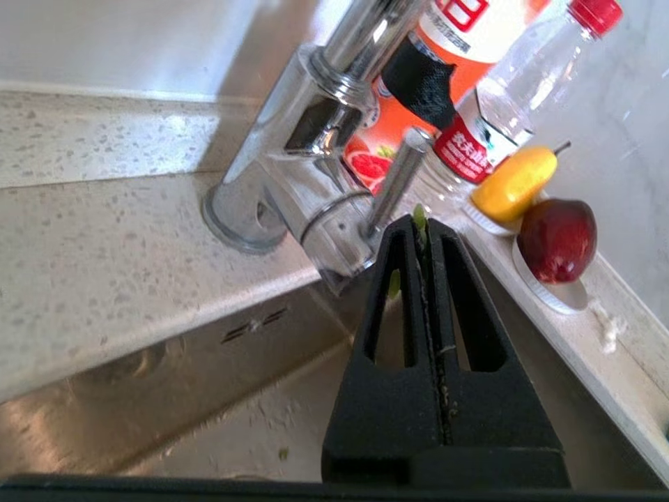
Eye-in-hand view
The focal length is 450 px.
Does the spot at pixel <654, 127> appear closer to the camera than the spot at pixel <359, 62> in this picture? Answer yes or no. No.
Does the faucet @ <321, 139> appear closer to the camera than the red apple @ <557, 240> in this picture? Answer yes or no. Yes.
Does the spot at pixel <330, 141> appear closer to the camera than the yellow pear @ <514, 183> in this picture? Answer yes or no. Yes.
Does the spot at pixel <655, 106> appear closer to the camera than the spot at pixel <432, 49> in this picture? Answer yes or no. No.
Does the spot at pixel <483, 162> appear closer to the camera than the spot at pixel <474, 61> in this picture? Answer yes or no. No.
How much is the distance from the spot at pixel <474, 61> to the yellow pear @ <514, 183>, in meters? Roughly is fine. 0.24 metres.
